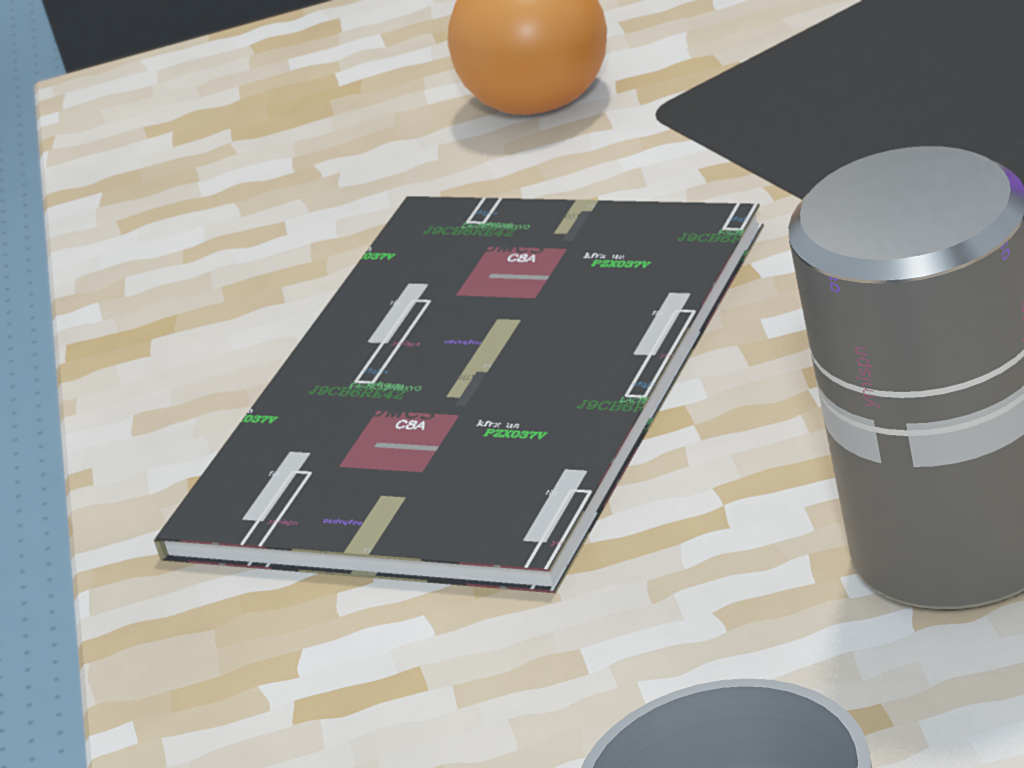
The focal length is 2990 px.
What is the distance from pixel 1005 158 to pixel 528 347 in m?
0.19

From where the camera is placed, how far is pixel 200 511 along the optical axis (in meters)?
0.97

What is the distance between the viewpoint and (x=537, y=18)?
1130 mm

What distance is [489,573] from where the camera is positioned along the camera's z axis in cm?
92.2

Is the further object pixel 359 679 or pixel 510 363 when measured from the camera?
pixel 510 363

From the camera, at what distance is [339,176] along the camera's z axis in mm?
1161

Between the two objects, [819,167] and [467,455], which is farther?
[819,167]

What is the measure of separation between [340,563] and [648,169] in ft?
0.79

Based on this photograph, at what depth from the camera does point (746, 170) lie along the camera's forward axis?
3.602 feet

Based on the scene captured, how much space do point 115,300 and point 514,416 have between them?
20.8 centimetres

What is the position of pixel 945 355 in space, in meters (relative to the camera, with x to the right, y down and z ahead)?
(0.118, -0.008, 0.811)

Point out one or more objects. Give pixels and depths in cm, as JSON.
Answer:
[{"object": "can", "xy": [921, 368], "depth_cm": 81.4}]

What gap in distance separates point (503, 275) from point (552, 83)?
115 millimetres

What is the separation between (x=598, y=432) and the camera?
3.158 ft

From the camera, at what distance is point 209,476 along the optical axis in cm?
99.0

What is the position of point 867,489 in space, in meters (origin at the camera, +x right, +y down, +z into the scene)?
(0.101, 0.030, 0.849)

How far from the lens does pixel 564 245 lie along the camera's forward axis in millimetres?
1063

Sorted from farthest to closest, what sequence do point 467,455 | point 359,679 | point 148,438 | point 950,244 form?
point 148,438 → point 467,455 → point 359,679 → point 950,244
